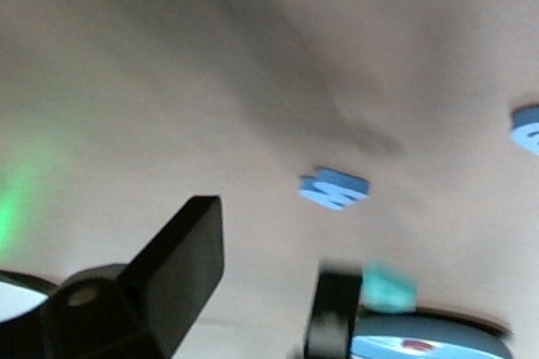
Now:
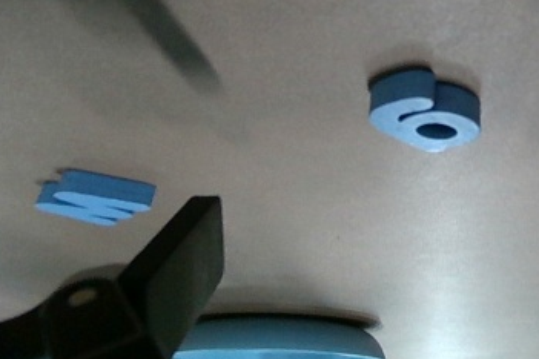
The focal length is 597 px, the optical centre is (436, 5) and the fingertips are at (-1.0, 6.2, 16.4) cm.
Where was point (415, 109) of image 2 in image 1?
[538, 130]
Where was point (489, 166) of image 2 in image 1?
out of view
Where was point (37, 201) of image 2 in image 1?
[300, 188]
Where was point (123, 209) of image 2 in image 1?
[350, 197]
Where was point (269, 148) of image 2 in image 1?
[445, 157]
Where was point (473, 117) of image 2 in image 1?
out of view
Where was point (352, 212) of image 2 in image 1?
[496, 210]
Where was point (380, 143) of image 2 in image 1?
[516, 154]
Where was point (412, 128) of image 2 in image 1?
[536, 142]
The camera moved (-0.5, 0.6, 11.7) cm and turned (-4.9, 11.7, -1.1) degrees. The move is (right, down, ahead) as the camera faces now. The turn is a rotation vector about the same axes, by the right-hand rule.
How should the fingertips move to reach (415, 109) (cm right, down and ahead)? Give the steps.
Same point in image 1: (538, 130)
Lens distortion: small, but there's too little parallax to triangulate reliably
Depth by eye ≈ 15.0 cm
Right of the camera = (x - centre x) * depth / focal length = (415 - 436) * 15.0 / 597 = -0.5 cm
Down from the camera = (y - centre y) * depth / focal length = (109 - 5) * 15.0 / 597 = 2.6 cm
Offset = (right, down, depth) - fingertips = (-0.5, 2.6, 15.0) - (-1.0, 6.2, 16.4) = (0.5, -3.6, -1.4) cm
If I closed now, would that point be between the fingertips? no
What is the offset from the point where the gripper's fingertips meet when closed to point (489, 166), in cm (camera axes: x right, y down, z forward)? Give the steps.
Same point in image 1: out of view, so can't triangulate
Depth by eye ≈ 20.4 cm
Right of the camera = (x - centre x) * depth / focal length = (489 - 436) * 20.4 / 597 = 1.8 cm
Down from the camera = (y - centre y) * depth / focal length = (166 - 5) * 20.4 / 597 = 5.5 cm
Offset = (right, down, depth) - fingertips = (1.8, 5.5, 20.4) - (-1.0, 6.2, 16.4) = (2.8, -0.7, 4.0) cm
If I closed now, would that point be between the fingertips? no
